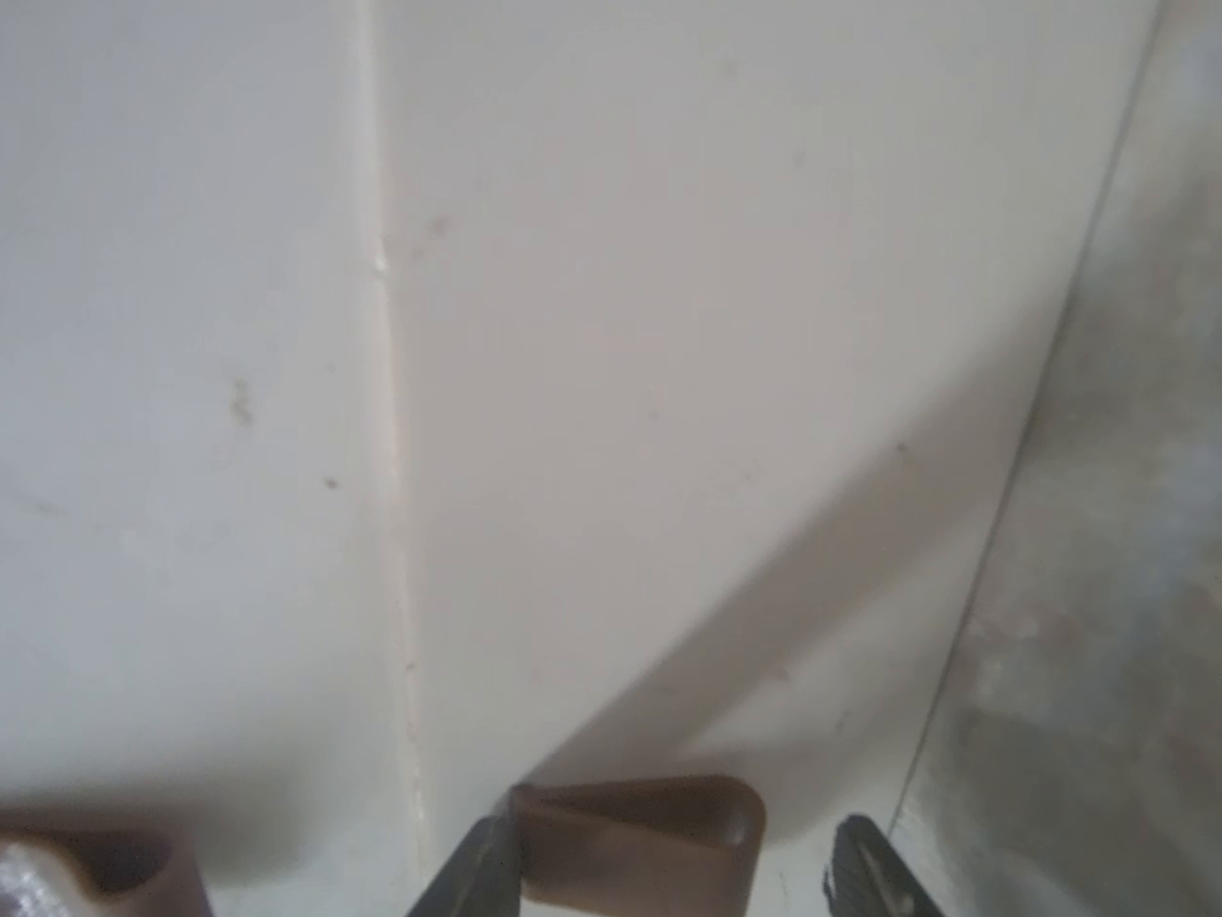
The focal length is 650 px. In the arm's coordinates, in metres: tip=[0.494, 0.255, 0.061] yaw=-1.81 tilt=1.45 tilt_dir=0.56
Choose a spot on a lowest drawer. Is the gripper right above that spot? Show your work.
Lowest drawer: at (677, 310)
Spot straight below the gripper: (675, 838)
Offset right in the picture ≈ 0.041 m
Offset up in the picture ≈ 0.056 m
Picture right, in the arm's axes = (cos(yaw), sin(yaw)) = (cos(-1.81), sin(-1.81)) = (-0.237, -0.972)
Picture up, in the arm's axes = (-sin(yaw), cos(yaw)) = (0.972, -0.237)
Move = offset right · picture right + offset up · picture up = 0.041 · (-0.237, -0.972) + 0.056 · (0.972, -0.237) = (0.045, -0.053) m
New position = tip + move = (0.494, 0.255) + (0.045, -0.053) = (0.539, 0.202) m
Distance to move = √(0.045² + (-0.053)²) = 0.070 m
Lined up (within 0.02 m)? 0.070 ≥ 0.02, so no
